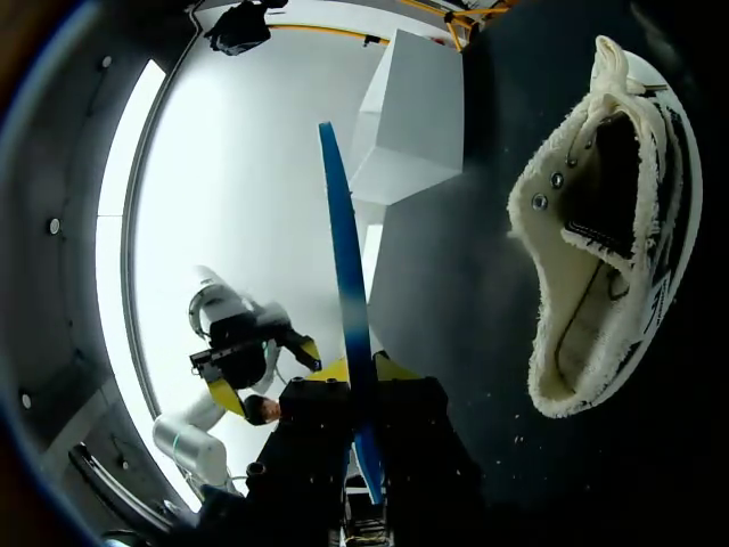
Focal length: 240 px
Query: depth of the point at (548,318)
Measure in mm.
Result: 117mm
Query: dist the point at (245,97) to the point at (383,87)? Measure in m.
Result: 1.362m
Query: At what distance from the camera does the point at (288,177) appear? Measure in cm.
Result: 142.3cm
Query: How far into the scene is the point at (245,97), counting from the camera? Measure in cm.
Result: 120.2cm
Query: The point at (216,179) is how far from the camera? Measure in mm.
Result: 1305mm
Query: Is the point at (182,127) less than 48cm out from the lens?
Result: nope
